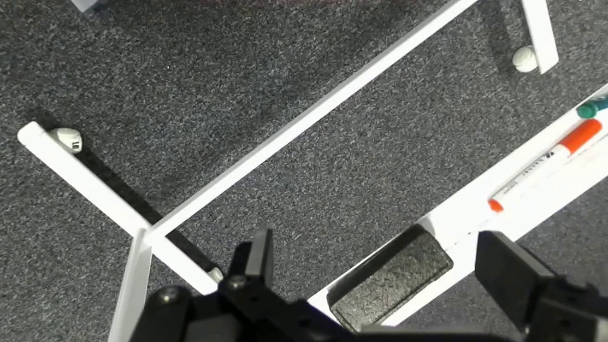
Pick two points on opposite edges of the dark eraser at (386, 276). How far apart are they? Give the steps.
True span ≈ 5.8 cm
Edges: (370, 255), (406, 302)
Apparent span = sqrt((406 - 370)^2 + (302 - 255)^2) = 59 px
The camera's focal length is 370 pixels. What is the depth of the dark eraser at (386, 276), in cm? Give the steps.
Depth = focal length * true span / apparent span = 370 * 5.8 / 59 = 36.4 cm
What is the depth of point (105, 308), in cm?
123.1
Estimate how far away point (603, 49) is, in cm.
132.8
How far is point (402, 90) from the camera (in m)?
1.186
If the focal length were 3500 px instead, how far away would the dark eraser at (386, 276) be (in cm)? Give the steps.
Depth = focal length * true span / apparent span = 3500 * 5.8 / 59 = 344.1 cm
